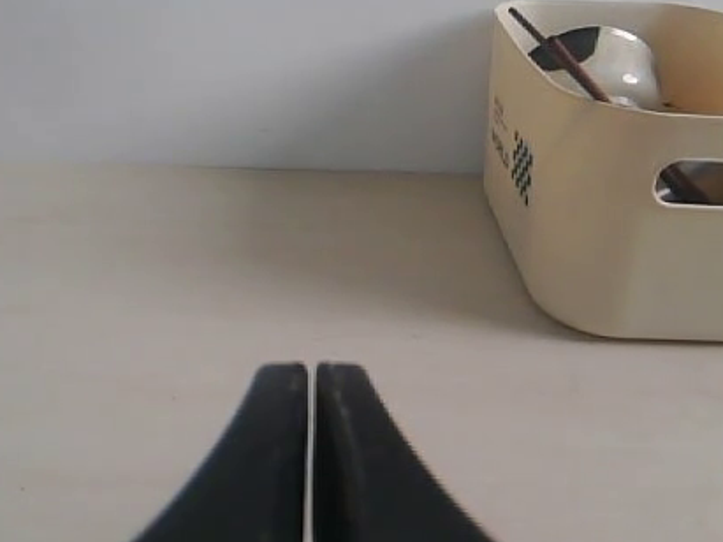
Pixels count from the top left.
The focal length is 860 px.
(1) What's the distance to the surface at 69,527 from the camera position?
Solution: 0.372 metres
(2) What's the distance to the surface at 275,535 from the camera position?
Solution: 0.077 metres
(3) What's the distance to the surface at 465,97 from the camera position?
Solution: 0.670 metres
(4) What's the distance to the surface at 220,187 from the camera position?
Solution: 0.656 metres
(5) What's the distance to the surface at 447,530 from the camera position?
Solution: 0.080 metres
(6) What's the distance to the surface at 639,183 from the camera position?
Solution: 0.459 metres
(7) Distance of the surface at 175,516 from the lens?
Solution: 0.080 metres
